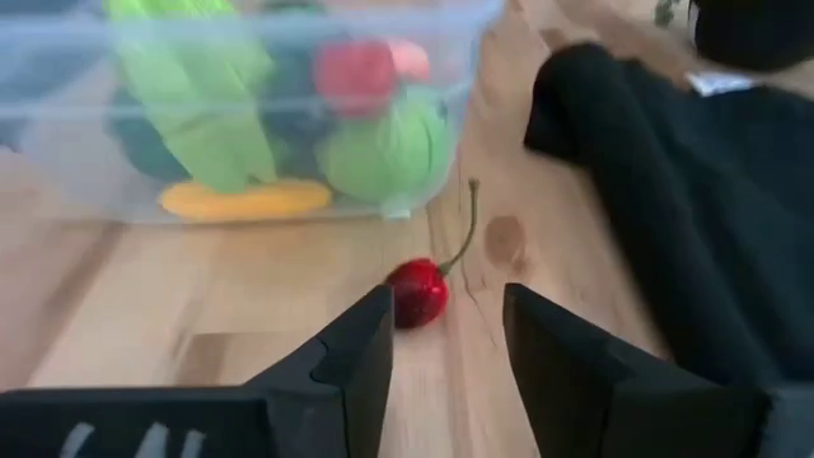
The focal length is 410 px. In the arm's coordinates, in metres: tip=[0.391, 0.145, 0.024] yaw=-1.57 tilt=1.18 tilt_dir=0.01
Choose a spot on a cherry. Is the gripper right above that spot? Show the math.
Cherry: pixel (420, 291)
Going straight down, the gripper lands at: (451, 354)
Offset right in the image ≈ -0.009 m
Offset up in the image ≈ 0.015 m
Image right, in the arm's axes = (cos(yaw), sin(yaw)) = (cos(-1.57), sin(-1.57)) = (0.001, -1.000)
Image up, in the arm's axes = (-sin(yaw), cos(yaw)) = (1.000, 0.001)
Move = offset right × image right + offset up × image up = -0.009 × (0.001, -1.000) + 0.015 × (1.000, 0.001) = (0.015, 0.009) m
Goal = tip + move = (0.391, 0.145) + (0.015, 0.009) = (0.406, 0.154) m
Length of the move = √(0.015² + 0.009²) = 0.017 m
Lined up (within 0.02 m)? 0.017 < 0.02, so yes
